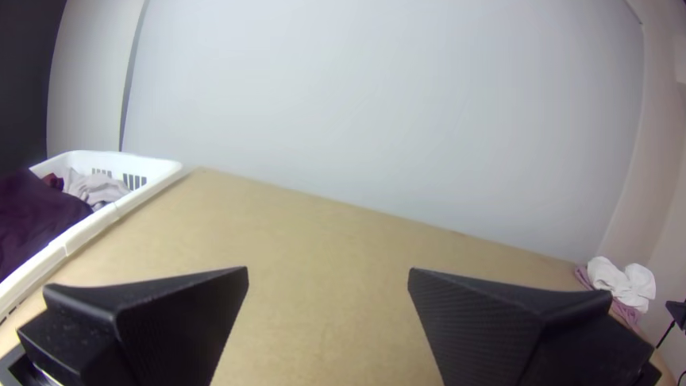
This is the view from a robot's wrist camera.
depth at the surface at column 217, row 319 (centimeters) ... 7.6
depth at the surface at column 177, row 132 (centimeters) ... 62.7
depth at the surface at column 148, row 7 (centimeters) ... 50.2
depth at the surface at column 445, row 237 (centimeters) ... 50.1
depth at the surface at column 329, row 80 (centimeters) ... 60.3
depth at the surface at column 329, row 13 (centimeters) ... 54.9
